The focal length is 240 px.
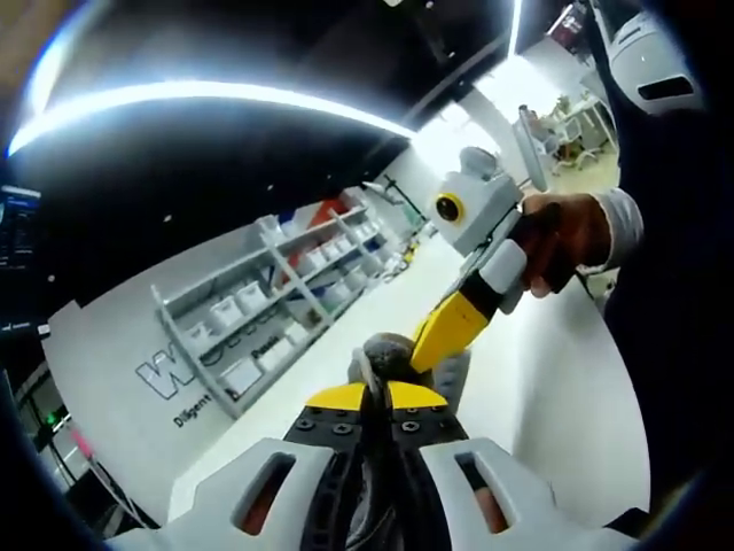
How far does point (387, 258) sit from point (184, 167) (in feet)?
11.889

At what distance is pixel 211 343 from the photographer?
5.771 ft

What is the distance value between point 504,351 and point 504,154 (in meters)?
5.845

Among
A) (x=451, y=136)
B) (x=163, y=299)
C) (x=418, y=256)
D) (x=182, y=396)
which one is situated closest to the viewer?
(x=418, y=256)

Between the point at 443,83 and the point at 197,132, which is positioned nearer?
the point at 197,132

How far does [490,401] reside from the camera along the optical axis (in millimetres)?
176

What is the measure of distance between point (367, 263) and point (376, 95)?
278.8 cm

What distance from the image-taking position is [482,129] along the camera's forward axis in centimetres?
445.6

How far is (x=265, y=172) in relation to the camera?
9.551 ft

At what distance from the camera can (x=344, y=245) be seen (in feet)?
12.508

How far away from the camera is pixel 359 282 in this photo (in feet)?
12.099

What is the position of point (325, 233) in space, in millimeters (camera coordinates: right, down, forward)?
(-770, -685, 3998)

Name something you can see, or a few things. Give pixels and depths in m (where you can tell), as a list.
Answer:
- towel (388, 350)
- white table (539, 390): 0.142 m

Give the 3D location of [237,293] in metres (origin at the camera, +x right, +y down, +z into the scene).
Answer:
(-1.310, 0.185, 2.140)

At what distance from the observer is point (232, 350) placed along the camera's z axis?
2.359m

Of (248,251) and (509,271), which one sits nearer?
(509,271)

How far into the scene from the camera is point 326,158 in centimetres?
376.5

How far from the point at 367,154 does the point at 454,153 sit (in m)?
2.106
